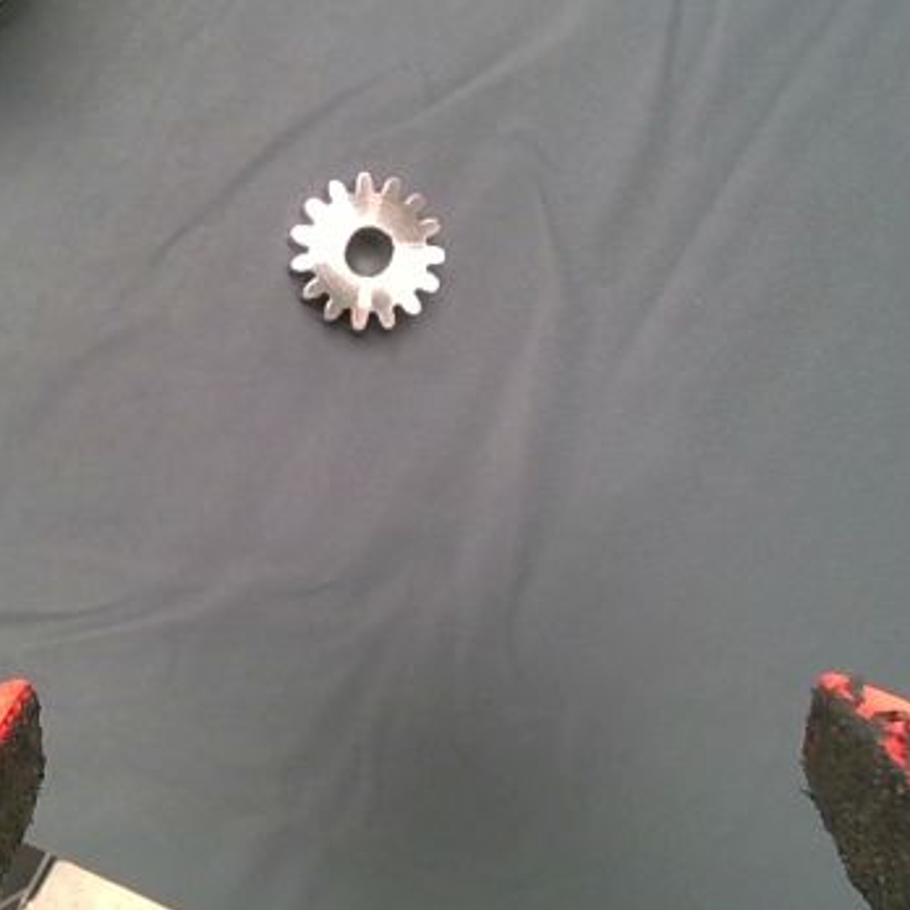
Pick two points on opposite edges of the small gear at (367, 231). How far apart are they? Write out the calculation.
True span ≈ 4.8 cm
Opposite edges: (367, 173), (367, 322)
Span in pixels = 322 − 173 = 149 px
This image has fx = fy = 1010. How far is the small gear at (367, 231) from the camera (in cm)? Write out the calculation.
Depth = focal length × true span ÷ span in pixels = 1010 × 4.8 ÷ 149 = 32.5 cm
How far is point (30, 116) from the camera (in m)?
0.334
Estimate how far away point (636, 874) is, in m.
0.396
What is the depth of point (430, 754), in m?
0.380
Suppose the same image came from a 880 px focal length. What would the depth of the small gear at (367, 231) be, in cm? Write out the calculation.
Depth = focal length × true span ÷ span in pixels = 880 × 4.8 ÷ 149 = 28.3 cm
